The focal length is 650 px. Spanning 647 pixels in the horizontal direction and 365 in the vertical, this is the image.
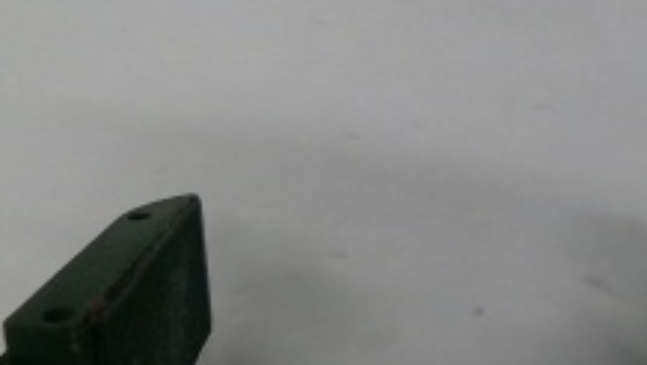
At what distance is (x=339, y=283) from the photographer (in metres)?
0.112

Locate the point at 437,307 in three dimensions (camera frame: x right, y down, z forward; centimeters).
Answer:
(2.0, 2.1, 10.9)

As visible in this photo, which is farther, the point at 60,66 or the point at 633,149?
the point at 60,66

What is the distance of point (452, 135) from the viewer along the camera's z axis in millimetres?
127

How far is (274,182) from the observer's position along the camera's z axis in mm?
124

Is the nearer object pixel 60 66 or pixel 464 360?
pixel 464 360

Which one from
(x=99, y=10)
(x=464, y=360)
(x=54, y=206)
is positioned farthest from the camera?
(x=99, y=10)

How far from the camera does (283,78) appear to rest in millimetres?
137

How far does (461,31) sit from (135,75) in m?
0.070

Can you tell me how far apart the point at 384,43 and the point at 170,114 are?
4.7 centimetres

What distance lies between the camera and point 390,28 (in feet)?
0.466

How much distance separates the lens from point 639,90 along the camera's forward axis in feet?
0.423

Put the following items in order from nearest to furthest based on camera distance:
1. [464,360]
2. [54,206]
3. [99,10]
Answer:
[464,360]
[54,206]
[99,10]

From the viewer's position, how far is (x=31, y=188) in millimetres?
128

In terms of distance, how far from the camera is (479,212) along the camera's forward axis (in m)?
0.117

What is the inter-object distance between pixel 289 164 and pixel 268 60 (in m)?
0.027

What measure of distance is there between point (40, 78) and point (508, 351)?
10.9 centimetres

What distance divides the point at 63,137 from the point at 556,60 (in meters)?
0.102

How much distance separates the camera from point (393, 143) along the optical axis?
12.7cm

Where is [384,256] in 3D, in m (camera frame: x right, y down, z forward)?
(0.011, 0.013, 0.114)

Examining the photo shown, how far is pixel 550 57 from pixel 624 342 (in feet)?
0.205

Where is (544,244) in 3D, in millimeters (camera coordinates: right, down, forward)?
(40, 11, 113)

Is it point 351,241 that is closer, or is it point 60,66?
point 351,241
